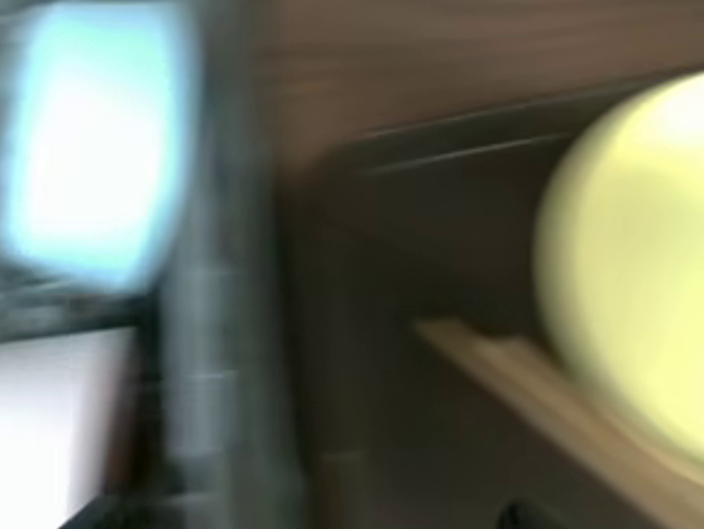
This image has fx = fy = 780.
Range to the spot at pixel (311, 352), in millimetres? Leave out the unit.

326

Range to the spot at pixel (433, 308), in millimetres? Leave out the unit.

328

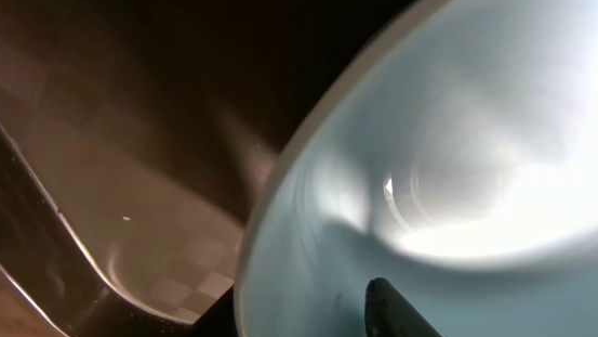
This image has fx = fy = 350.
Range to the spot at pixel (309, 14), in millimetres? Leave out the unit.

73

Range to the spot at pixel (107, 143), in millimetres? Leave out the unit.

90

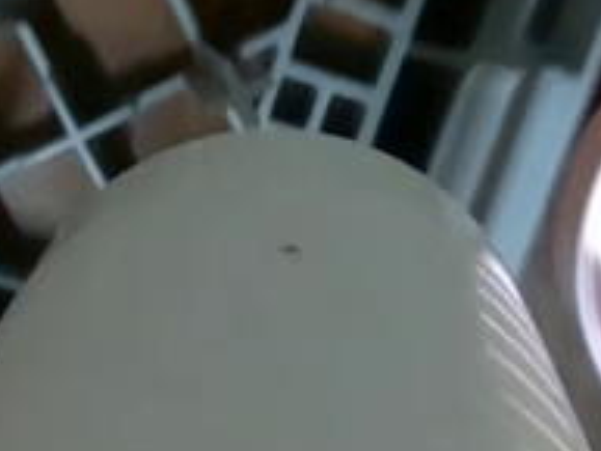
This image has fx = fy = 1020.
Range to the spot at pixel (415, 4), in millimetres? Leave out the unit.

261

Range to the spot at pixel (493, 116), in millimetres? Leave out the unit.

209

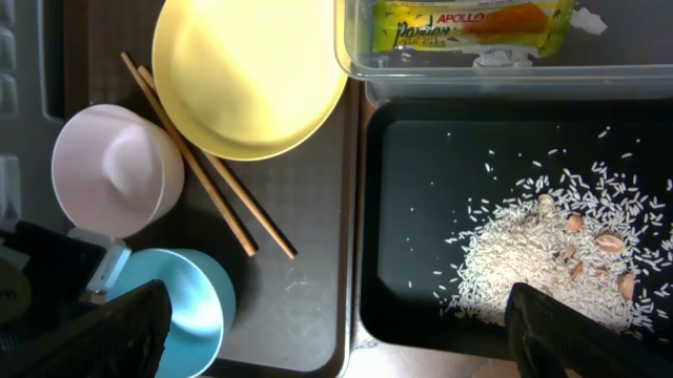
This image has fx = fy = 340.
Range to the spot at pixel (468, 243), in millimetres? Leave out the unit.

285

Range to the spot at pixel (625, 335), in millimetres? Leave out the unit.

263

